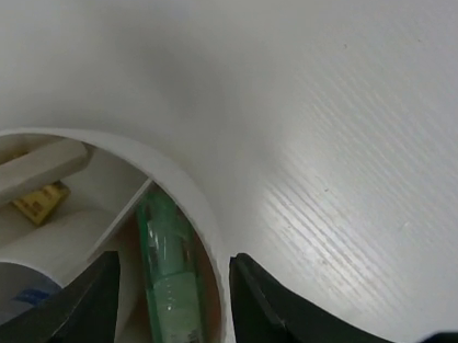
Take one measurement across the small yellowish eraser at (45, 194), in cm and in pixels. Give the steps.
True size ≈ 2.3 cm
Opposite edges: (25, 214), (57, 183)
Size in pixels = √((57 - 25)² + (214 - 183)²) = 45 px
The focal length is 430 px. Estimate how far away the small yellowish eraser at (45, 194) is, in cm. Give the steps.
Distance from the camera = focal length × true size / size in pixels = 430 × 2.3 / 45 = 22.0 cm
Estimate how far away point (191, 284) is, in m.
0.177
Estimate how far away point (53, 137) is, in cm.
22.1
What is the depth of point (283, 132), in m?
0.238
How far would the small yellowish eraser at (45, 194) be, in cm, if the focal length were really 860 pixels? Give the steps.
Distance from the camera = focal length × true size / size in pixels = 860 × 2.3 / 45 = 44.0 cm
